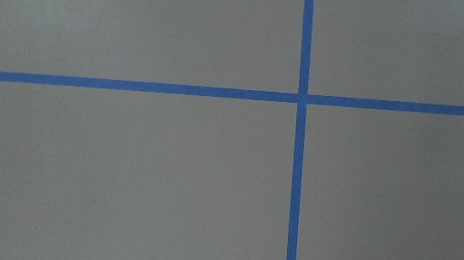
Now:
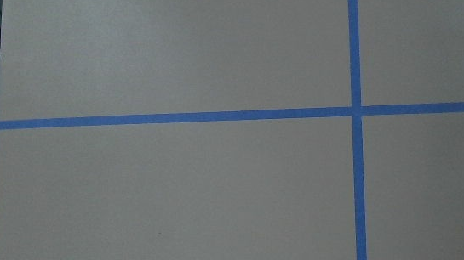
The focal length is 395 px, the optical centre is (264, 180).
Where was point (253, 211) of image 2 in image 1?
[191, 187]
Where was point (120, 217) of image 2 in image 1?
[53, 182]
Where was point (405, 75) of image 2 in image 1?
[352, 68]
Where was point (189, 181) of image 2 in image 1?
[128, 151]
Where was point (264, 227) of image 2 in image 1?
[201, 204]
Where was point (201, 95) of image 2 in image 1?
[148, 64]
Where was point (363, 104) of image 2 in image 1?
[309, 92]
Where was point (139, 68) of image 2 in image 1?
[84, 28]
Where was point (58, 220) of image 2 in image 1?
out of view
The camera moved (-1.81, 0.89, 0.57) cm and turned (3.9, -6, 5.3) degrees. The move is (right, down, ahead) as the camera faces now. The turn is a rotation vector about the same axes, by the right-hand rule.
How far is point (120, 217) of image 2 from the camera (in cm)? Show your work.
Match in image 1: (53, 182)
Lens distortion: small
Corrected for the turn = (53, 182) rotated by (-3.9, 6, -5.3) degrees = (105, 225)
Parallax in x = 105 - 120 = -15 px
Pixels from centre = 105 - 264 = -159 px
Depth = (focal length * move right - pixels from centre * move ahead) / parallax = (395 * (-1.81) - (-159) * 0.57) / (-15) = (-714.95 - (-90.63)) / (-15) = -624.32 / (-15) = 41.6 cm
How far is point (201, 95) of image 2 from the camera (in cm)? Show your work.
Match in image 1: (148, 64)
Lens distortion: small
Corrected for the turn = (148, 64) rotated by (-3.9, 6, -5.3) degrees = (185, 104)
Parallax in x = 185 - 201 = -16 px
Pixels from centre = 185 - 264 = -79 px
Depth = (focal length * move right - pixels from centre * move ahead) / parallax = (395 * (-1.81) - (-79) * 0.57) / (-16) = (-714.95 - (-45.03)) / (-16) = -669.92 / (-16) = 41.9 cm
